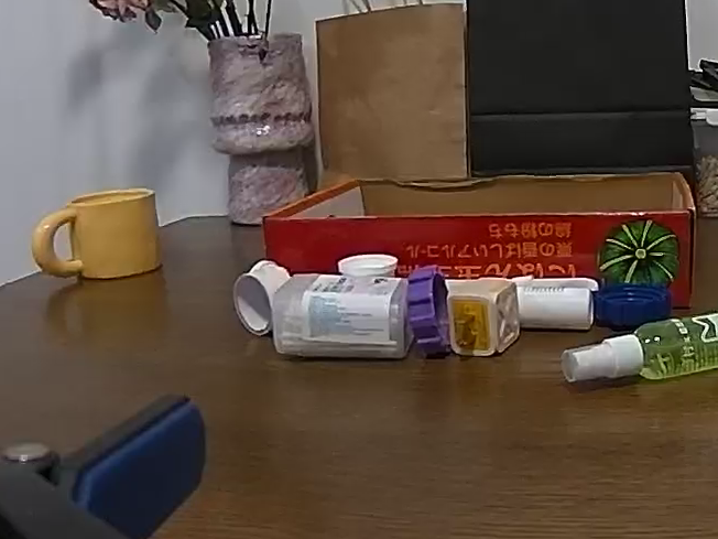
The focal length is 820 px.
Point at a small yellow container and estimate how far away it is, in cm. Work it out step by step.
Pixel: (480, 315)
Edge pixels: (448, 319), (517, 315)
Span in pixels = sqrt((517 - 448)^2 + (319 - 315)^2) = 69 px
Real span ≈ 4.4 cm
Depth = focal length * real span / span in pixels = 820 * 4.4 / 69 = 52.3 cm
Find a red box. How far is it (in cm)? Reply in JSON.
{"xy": [483, 236], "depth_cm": 60.4}
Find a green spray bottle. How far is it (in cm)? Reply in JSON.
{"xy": [675, 344], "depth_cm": 43.9}
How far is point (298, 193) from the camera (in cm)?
104.1
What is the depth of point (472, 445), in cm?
38.1
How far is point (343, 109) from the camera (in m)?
1.036
